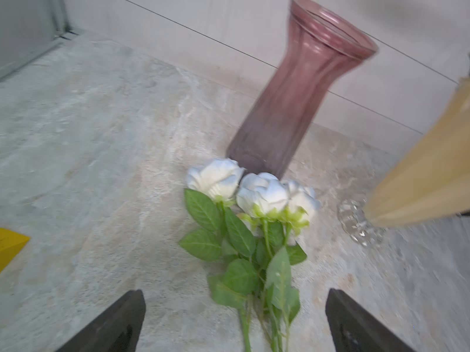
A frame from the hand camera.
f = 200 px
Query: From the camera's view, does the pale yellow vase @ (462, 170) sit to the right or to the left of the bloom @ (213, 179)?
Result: right
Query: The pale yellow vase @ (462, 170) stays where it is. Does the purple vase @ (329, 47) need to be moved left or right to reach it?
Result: right
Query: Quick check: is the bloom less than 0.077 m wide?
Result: Yep
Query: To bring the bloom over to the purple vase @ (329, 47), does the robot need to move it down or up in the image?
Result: up
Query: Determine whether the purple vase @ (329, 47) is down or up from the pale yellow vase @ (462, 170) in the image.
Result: up
